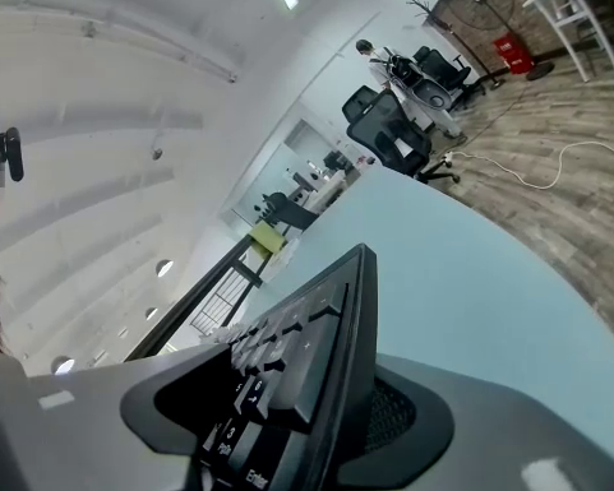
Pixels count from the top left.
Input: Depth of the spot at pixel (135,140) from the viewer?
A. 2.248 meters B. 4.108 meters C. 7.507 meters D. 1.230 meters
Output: A. 2.248 meters
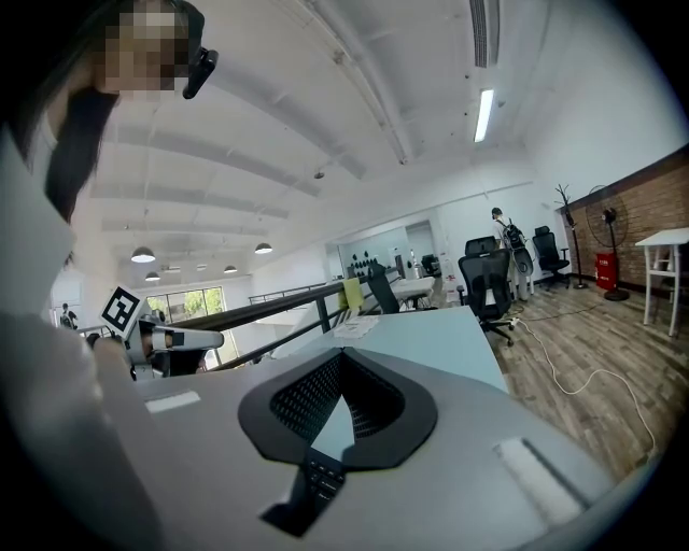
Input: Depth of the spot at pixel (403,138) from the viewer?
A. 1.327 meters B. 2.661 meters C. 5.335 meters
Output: B. 2.661 meters
